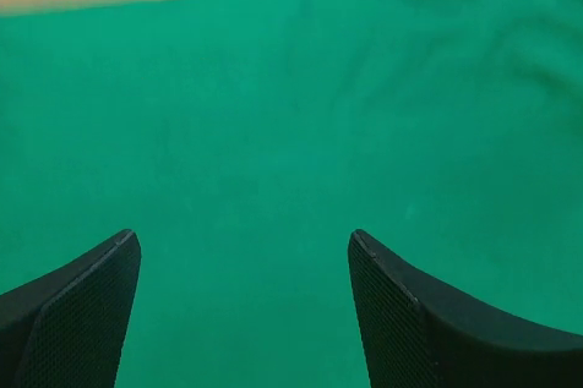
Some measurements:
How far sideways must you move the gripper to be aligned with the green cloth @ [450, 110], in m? 0.155 metres to the right, roughly.
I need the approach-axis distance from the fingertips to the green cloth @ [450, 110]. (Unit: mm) Estimated 204 millimetres.
